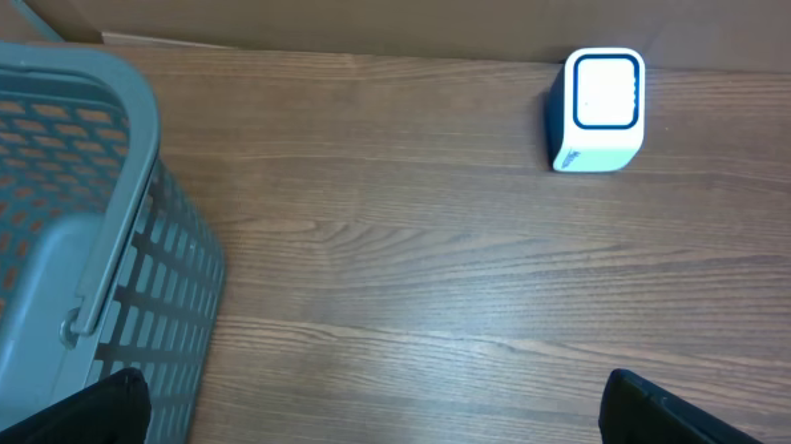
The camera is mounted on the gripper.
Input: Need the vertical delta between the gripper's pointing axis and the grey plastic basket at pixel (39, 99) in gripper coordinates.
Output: Up: 2.8 cm
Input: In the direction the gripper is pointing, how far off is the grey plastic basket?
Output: Approximately 25.7 cm
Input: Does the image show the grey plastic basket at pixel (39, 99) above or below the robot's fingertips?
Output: Above
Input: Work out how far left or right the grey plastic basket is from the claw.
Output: Left: 24.2 cm
